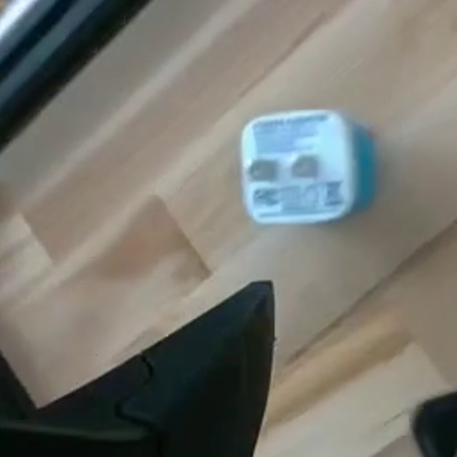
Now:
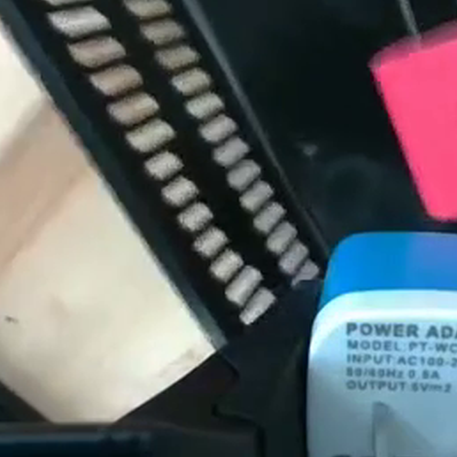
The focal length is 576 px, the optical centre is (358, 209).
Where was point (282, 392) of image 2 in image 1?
on the gripper
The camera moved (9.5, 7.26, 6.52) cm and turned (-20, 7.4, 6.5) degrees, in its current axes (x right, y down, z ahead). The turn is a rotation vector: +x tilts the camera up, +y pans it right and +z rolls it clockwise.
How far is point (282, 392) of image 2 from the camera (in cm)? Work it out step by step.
Match in image 1: it moves with the camera, so can't triangulate
Depth: about 6.7 cm
